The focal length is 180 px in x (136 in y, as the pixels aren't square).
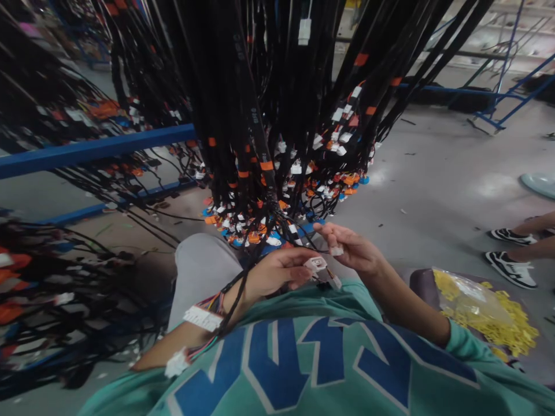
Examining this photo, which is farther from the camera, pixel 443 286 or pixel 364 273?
pixel 443 286

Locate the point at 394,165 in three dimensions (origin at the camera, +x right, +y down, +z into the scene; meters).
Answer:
(1.056, -0.504, 1.606)

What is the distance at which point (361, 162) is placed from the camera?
20.74 inches

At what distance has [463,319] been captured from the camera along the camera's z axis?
44.0cm

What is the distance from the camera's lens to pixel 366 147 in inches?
19.06

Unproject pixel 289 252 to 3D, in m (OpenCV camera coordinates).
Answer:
(0.017, 0.078, 0.243)

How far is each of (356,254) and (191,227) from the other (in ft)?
3.481

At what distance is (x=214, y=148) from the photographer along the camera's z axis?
336mm

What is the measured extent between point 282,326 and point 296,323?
16mm

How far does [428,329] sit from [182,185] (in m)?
1.086

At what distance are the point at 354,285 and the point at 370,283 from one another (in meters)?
0.134

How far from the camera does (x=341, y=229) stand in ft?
0.959

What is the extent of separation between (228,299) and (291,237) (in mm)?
163

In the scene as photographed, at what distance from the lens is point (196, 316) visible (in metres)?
0.219

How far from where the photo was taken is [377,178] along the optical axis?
153.0 cm

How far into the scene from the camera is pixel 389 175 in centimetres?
153.6

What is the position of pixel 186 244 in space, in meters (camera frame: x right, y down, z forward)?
(-0.243, 0.130, 0.501)

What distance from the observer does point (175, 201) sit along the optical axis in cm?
114.0

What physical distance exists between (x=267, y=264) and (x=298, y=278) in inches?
1.85
